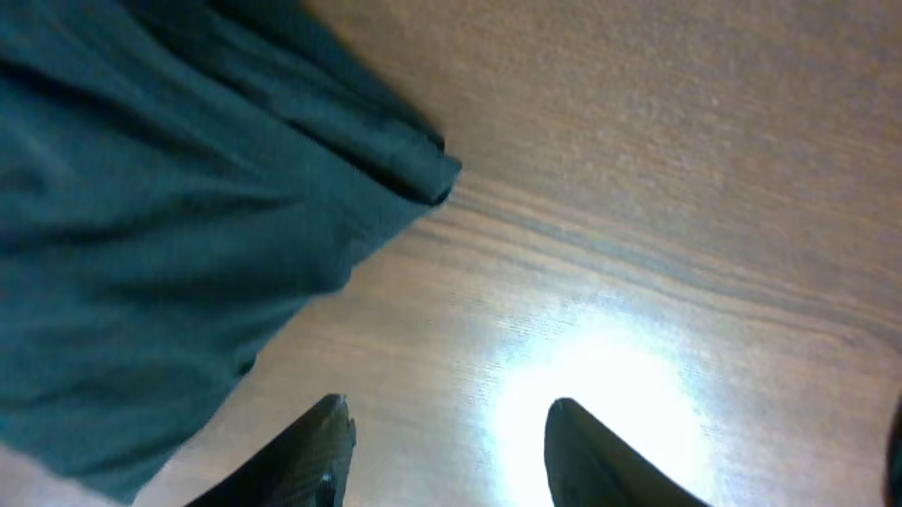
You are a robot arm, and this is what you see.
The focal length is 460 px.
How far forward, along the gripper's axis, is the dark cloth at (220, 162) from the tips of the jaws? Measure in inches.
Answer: Estimated 5.4 inches.
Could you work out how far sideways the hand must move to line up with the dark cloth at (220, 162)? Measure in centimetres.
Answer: Approximately 10.6 centimetres left.
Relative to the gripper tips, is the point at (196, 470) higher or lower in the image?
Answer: In the image, the point at (196, 470) appears lower than the gripper tips.
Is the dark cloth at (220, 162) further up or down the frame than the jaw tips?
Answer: In the frame, the dark cloth at (220, 162) appears further up.
